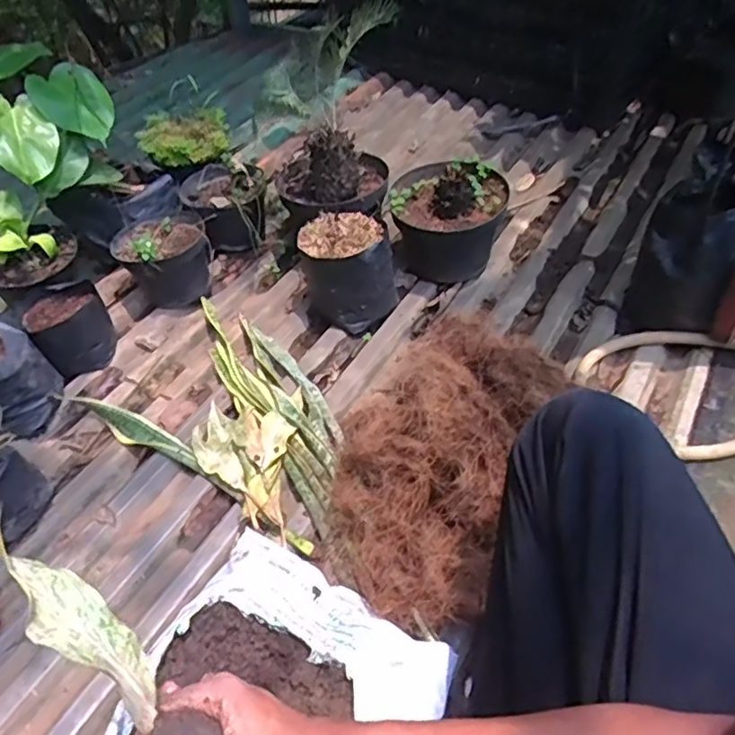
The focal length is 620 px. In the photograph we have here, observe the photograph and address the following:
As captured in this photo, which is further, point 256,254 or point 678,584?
point 256,254

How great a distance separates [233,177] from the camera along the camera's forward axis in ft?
4.064

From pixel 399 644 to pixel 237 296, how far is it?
71.1 cm

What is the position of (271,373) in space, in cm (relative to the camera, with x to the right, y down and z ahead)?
(-15.7, 1.0, 102.0)

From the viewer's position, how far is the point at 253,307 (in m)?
1.132

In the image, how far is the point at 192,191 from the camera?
1238mm

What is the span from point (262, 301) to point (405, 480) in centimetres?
50.8

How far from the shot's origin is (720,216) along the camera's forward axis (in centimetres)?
86.0

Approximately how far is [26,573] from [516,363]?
65.1 cm

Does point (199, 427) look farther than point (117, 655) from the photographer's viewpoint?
Yes

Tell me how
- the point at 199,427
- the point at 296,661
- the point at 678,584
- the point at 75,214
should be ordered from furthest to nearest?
the point at 75,214 > the point at 199,427 > the point at 296,661 > the point at 678,584

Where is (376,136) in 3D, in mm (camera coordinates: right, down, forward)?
(24, -598, 1602)

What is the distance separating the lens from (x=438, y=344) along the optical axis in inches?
35.78

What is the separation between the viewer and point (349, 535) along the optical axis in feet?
2.539

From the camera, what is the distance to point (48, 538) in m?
0.857

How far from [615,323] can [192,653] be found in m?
0.806

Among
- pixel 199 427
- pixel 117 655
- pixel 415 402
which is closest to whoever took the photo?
pixel 117 655

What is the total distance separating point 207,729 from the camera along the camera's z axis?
14.91 inches

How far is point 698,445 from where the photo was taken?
864 millimetres

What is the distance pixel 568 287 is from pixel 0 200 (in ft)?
3.278

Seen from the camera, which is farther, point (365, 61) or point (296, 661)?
point (365, 61)

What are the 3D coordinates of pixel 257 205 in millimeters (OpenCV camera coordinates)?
(-216, -318, 1218)

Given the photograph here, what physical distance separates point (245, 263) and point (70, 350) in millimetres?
376
